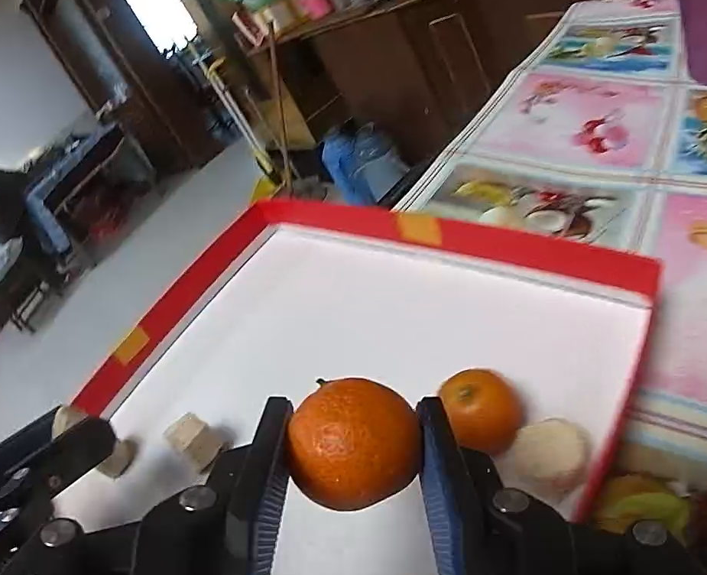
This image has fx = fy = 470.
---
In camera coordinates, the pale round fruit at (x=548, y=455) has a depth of 0.14 m.
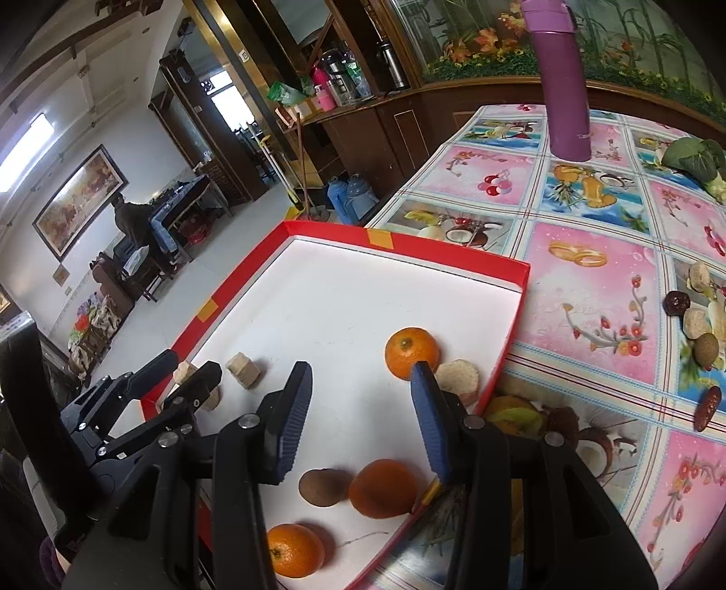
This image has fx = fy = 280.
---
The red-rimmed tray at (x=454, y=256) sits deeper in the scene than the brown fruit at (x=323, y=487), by 0.07 m.
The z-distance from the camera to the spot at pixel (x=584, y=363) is 0.13 m.
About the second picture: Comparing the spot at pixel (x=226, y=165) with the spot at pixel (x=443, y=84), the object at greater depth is the spot at pixel (x=226, y=165).
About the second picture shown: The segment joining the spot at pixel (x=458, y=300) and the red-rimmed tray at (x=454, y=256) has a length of 0.03 m.
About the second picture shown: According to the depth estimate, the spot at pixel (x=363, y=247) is 0.25 m from the camera.
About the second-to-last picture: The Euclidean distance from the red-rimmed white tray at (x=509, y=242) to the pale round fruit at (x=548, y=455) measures 0.10 m.
